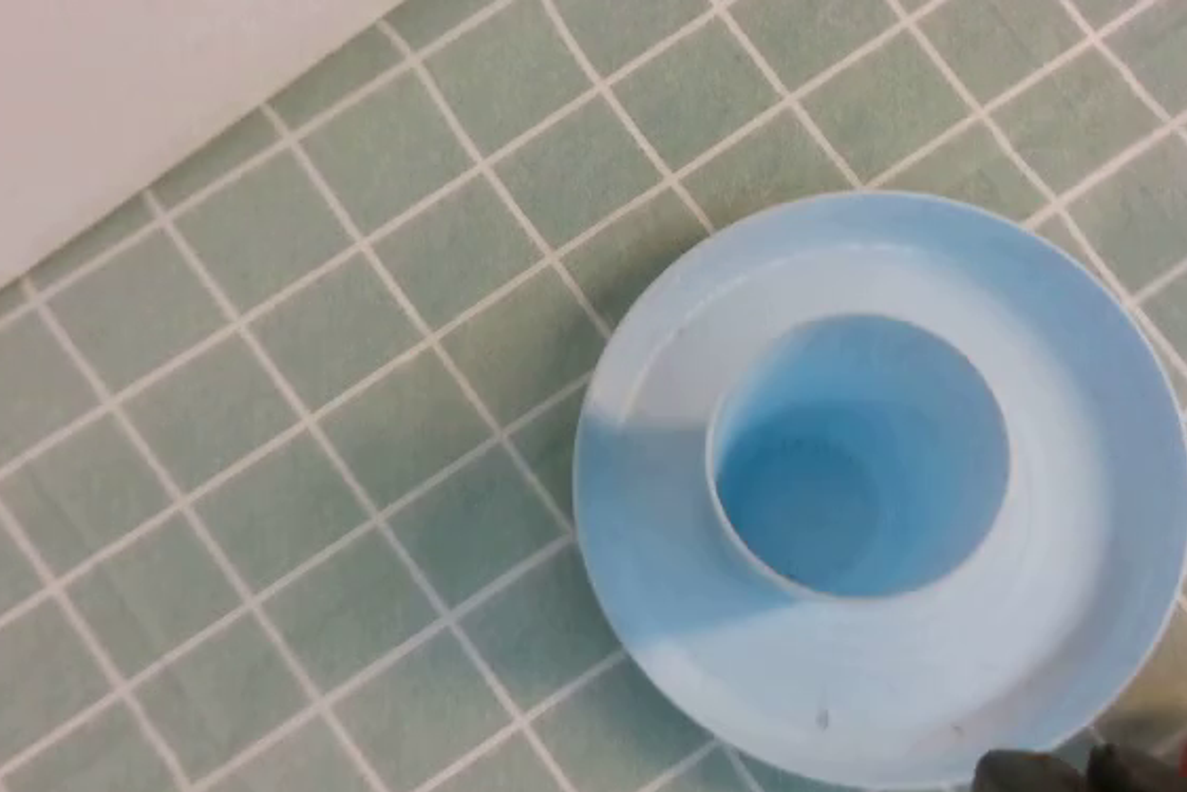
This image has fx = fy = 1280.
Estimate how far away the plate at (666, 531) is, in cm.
42.4
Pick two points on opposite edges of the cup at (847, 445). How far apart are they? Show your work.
Physical size ≈ 8.2 cm
Opposite edges: (759, 369), (970, 552)
Size in the image = √((970 - 759)² + (552 - 369)²) = 279 px
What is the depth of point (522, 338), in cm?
44.0
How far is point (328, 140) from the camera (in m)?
0.45
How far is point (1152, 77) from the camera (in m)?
0.46
